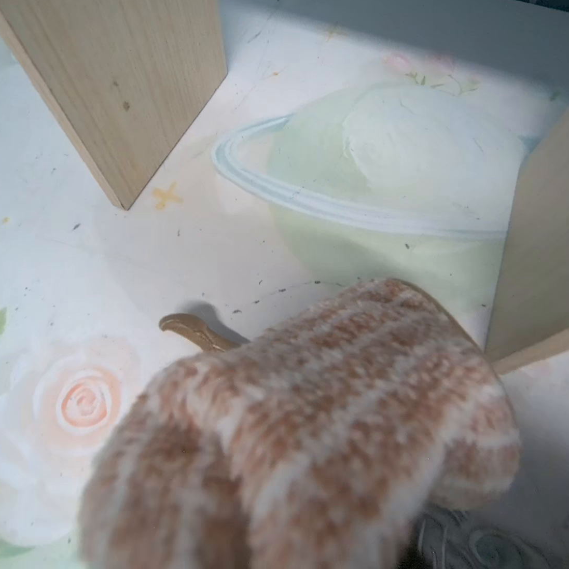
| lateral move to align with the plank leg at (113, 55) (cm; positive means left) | 8.7 |
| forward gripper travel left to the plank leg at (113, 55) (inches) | 6.2 |
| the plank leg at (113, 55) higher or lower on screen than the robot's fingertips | higher |
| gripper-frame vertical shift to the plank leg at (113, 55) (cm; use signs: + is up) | 9.8 |
